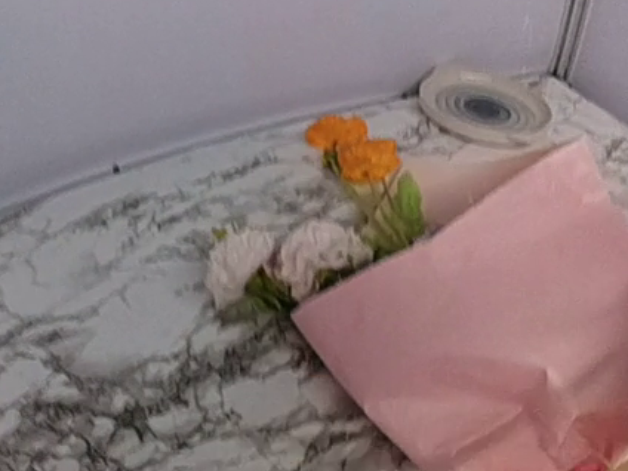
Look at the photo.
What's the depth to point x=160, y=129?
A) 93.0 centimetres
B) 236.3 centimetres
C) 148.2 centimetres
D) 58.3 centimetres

D

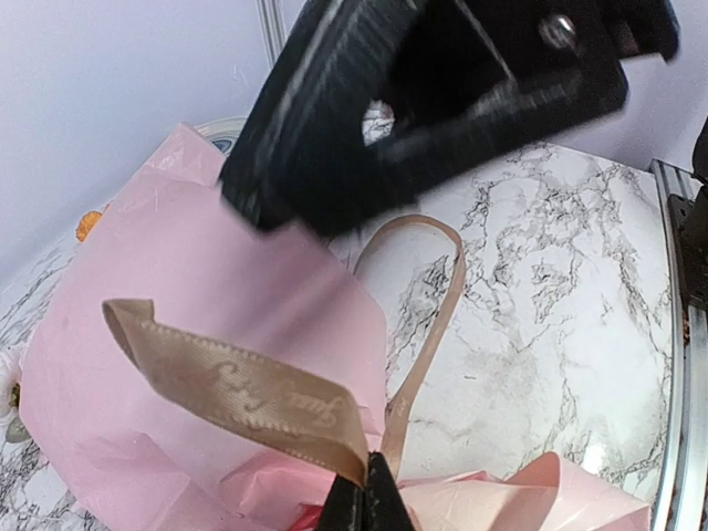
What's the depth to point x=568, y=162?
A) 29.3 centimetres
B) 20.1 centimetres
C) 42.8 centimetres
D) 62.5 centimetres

C

